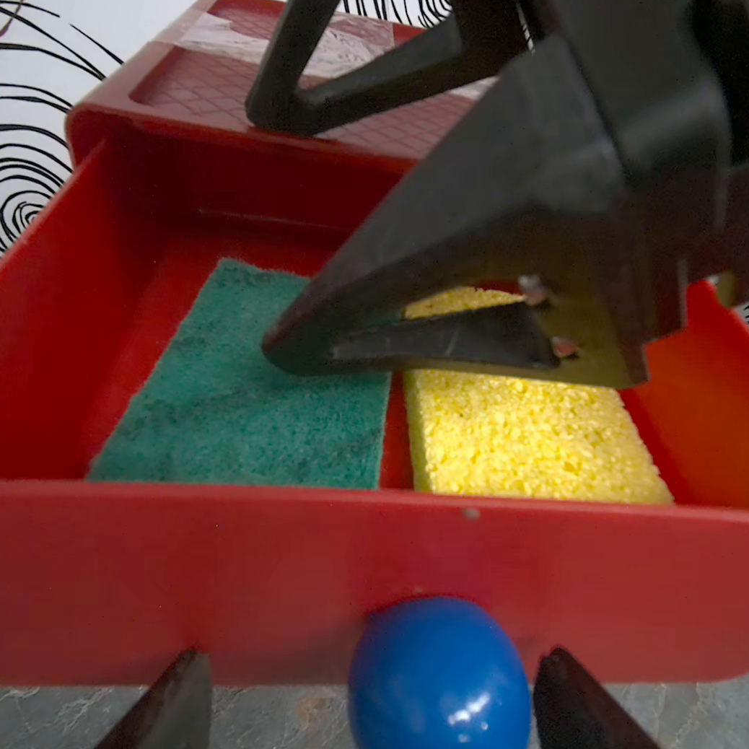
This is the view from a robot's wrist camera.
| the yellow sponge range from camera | 134 millimetres |
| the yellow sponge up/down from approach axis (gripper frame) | up 18 millimetres |
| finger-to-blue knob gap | 25 millimetres |
